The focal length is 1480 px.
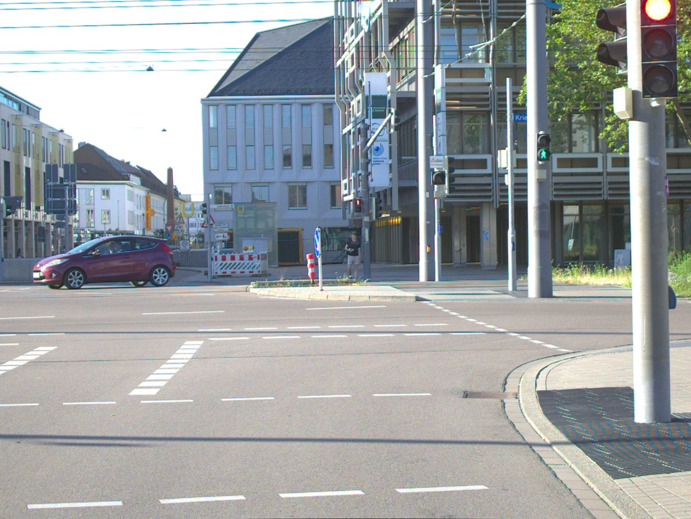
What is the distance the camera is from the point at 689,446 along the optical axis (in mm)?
10290

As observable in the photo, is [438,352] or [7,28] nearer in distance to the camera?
[438,352]

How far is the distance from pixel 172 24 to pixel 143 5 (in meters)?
2.86

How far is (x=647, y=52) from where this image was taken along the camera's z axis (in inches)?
2288

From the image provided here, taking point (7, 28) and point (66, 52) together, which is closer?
point (66, 52)

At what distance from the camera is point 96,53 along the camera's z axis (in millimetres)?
33734

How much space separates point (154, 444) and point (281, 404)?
2.49 meters

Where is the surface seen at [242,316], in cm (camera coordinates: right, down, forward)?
(-173, 96, 2500)

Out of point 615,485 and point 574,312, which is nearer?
point 615,485

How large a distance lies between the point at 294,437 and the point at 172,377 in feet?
15.4

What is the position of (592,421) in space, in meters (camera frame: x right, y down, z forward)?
(1.95, 1.27, 11.69)

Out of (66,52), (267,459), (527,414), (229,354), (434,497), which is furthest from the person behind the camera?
(66,52)

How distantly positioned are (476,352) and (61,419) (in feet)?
24.6

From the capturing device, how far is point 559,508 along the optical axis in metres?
8.17

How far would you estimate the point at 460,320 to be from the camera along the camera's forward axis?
2409 cm

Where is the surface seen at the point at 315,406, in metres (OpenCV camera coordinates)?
(-0.26, 1.26, 12.85)

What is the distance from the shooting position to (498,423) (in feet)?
38.1

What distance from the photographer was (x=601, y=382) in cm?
1452

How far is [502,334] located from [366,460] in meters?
11.6

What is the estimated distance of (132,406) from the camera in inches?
504

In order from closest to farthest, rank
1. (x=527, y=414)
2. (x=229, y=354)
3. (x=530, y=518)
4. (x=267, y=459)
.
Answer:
(x=530, y=518) → (x=267, y=459) → (x=527, y=414) → (x=229, y=354)

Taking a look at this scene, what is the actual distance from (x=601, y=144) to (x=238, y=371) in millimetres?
53574

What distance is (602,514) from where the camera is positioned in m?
8.10
